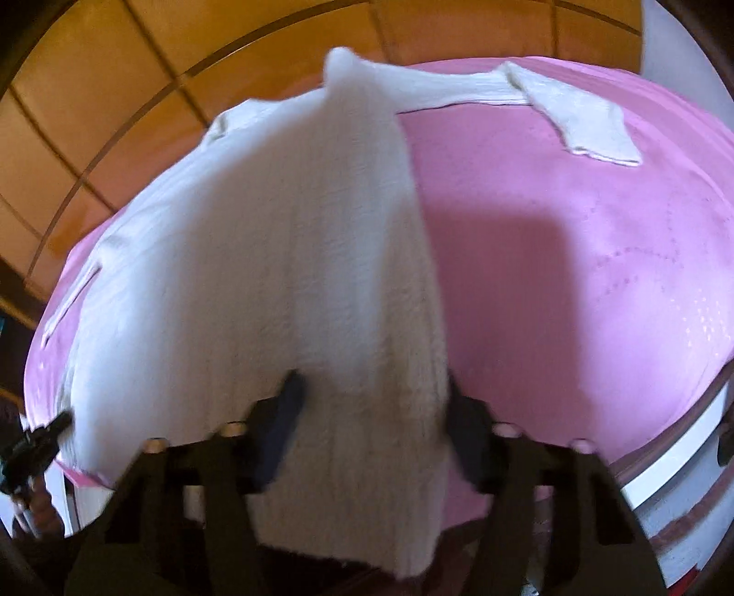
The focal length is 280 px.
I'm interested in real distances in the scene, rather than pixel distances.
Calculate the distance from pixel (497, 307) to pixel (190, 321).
19.6 cm
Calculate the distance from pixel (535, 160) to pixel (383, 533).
24.4 cm
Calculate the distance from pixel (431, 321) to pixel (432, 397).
3.5 cm
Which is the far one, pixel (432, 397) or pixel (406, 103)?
pixel (406, 103)
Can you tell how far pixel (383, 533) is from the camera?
9.2 cm
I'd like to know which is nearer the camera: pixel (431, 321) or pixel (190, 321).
pixel (431, 321)
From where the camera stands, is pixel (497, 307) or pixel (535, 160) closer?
pixel (497, 307)
